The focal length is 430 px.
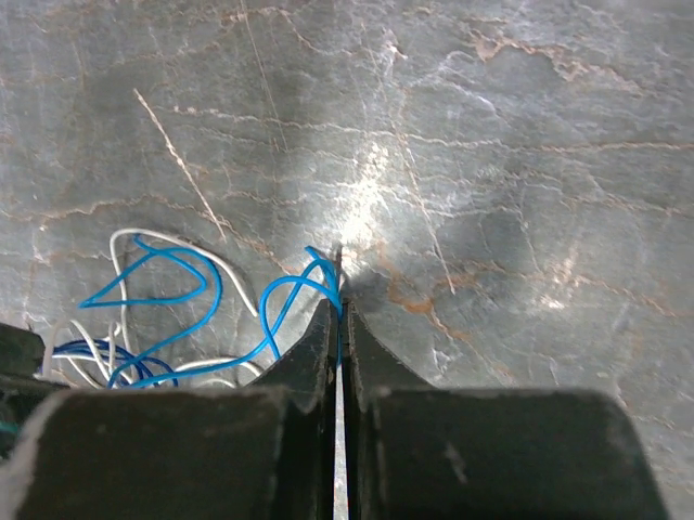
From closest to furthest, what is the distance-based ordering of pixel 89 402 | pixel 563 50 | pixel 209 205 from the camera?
pixel 89 402 < pixel 563 50 < pixel 209 205

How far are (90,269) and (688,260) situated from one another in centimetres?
22.7

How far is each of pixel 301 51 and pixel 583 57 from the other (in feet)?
0.278

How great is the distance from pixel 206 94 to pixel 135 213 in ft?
0.199

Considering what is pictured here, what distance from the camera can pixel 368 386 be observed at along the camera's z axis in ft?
0.261

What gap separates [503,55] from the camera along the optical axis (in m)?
0.121

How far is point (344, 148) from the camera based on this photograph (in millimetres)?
143

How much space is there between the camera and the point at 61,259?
0.200m

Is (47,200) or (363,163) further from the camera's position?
(47,200)

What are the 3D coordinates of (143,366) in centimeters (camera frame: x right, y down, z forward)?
(-9.1, 4.8, 19.1)

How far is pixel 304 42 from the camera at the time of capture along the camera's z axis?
139mm

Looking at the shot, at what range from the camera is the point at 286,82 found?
14.4 cm

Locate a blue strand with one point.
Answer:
(284,295)

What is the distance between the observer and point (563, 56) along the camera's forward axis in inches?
4.59

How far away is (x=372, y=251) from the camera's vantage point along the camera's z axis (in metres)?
0.148

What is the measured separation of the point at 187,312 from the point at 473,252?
4.73 inches

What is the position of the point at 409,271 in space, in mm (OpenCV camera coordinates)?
(22, 4, 145)

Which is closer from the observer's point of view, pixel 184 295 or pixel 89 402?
pixel 89 402
